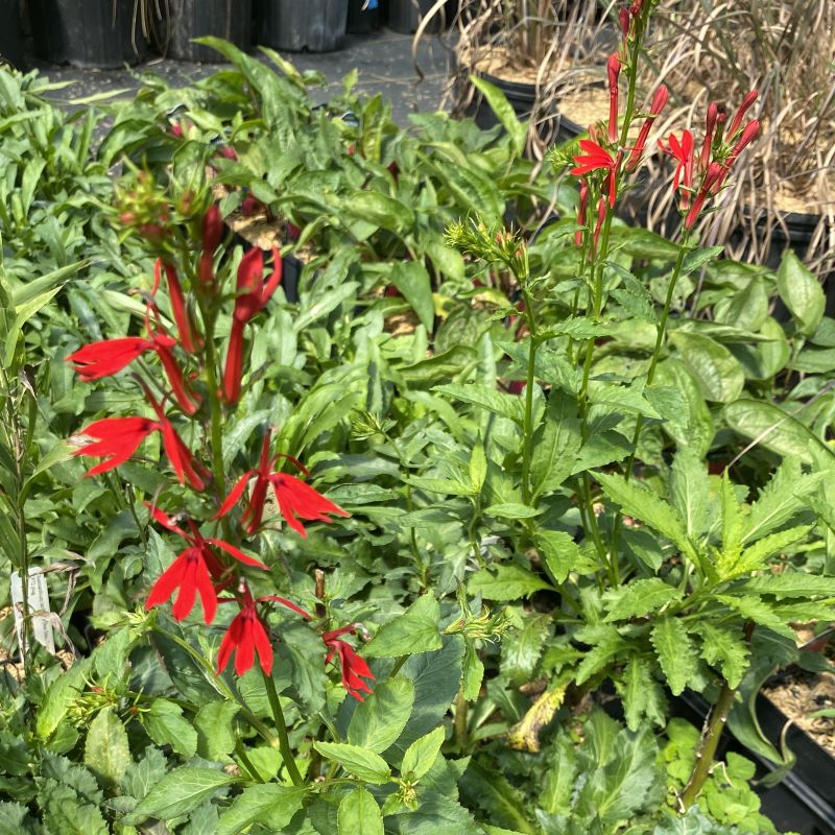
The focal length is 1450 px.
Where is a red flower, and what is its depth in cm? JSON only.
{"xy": [246, 312], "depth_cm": 65.5}
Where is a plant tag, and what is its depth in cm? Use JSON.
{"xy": [34, 606], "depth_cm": 108.8}
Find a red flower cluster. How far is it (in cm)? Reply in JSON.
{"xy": [126, 435], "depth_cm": 65.5}
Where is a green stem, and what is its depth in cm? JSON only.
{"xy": [528, 401], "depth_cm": 97.9}
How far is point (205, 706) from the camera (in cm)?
97.1
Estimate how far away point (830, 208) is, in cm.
152.5
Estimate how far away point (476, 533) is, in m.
1.091
